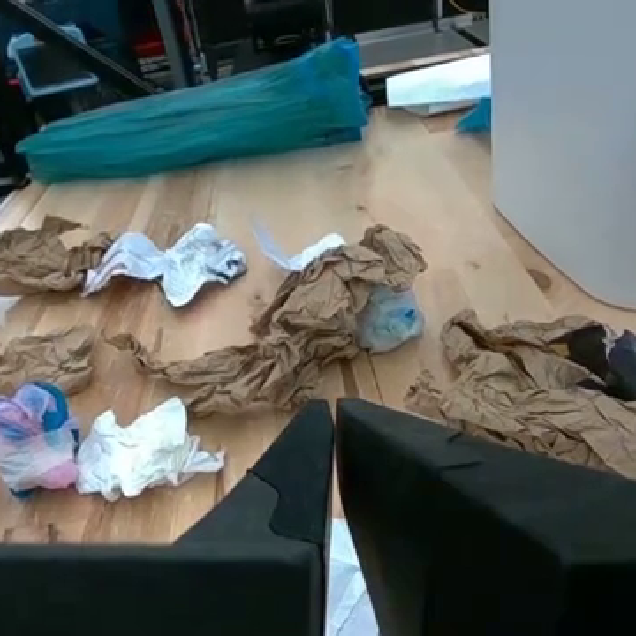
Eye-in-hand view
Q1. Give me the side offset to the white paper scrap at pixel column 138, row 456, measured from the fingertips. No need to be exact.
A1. 3 in left.

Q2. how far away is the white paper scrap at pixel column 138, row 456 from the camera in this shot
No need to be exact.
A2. 11 in from the camera.

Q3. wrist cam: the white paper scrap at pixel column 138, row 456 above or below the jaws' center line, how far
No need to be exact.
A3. Roughly 4 in down.

